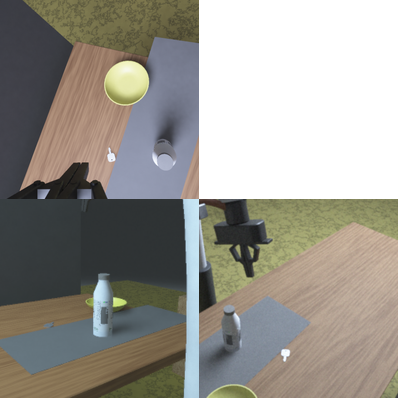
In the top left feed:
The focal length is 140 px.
Input: What's the remaining forward stroke to the key?
Output: The fingertips would draw level with the key after a forward move of 31.7 centimetres.
Input: How far does the bottle lie from the point of view of this shot?
Output: The bottle has a depth from the camera of 26.9 centimetres.
Input: where's the bowl from the tool tip, lateral vertical and depth
Output: The move that takes the tool tip to the bowl, in its own frame, is 6.3 centimetres to the right, 12.7 centimetres up and 33.7 centimetres forward.
